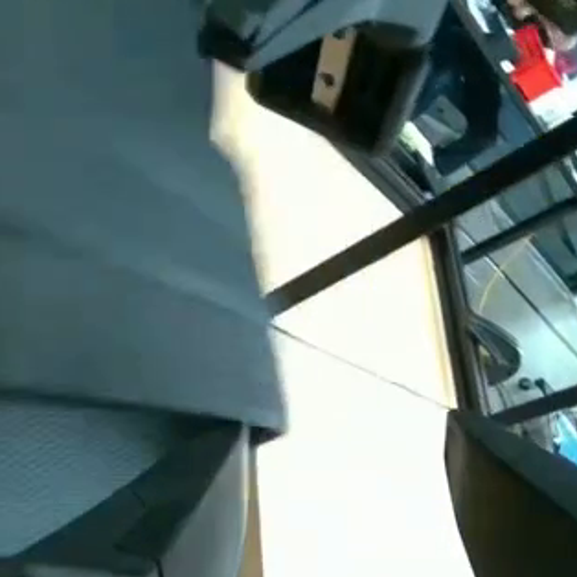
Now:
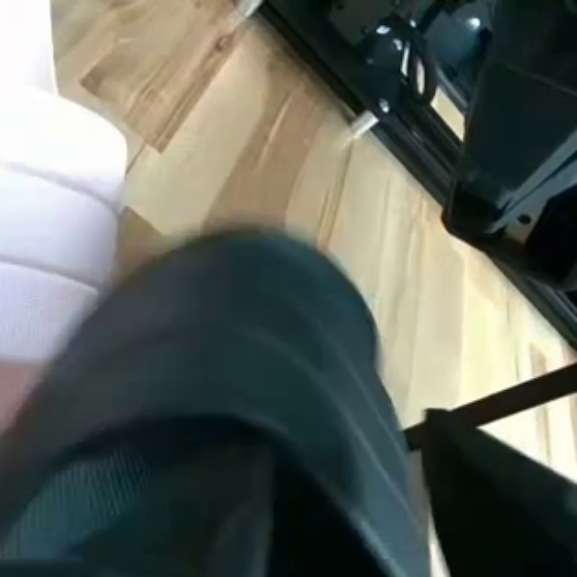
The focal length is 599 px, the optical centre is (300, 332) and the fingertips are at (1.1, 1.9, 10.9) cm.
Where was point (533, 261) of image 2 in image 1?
[343, 123]
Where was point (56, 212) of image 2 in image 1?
out of view
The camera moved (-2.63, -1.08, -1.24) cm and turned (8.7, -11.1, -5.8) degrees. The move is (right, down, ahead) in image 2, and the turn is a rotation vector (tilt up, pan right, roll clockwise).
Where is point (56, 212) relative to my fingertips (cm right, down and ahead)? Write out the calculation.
Same point in image 1: out of view, so can't triangulate
Depth ≈ 14.6 cm
Right of the camera = (x − centre x) × depth ÷ focal length = (56 − 300) × 14.6 ÷ 599 = -5.9 cm
Down from the camera = (y − centre y) × depth ÷ focal length = (212 − 332) × 14.6 ÷ 599 = -2.9 cm
From the fingertips = (right, down, depth) − fingertips = (-5.9, -2.9, 14.6) − (1.1, 1.9, 10.9) = (-7.0, -4.8, 3.7) cm
Would the fingertips close on that exact spot? no
